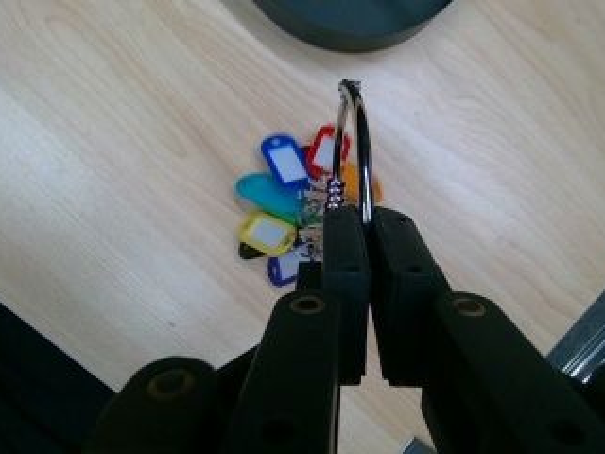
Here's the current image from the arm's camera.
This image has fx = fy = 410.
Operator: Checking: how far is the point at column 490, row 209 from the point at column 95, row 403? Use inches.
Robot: 11.4 in.
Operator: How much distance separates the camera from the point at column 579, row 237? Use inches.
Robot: 11.1 in.
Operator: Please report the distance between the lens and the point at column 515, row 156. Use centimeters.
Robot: 27.2 cm.
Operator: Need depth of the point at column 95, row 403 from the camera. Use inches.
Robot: 10.7 in.
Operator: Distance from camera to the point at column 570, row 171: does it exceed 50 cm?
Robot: No.
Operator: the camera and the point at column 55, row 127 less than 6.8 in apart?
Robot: No.
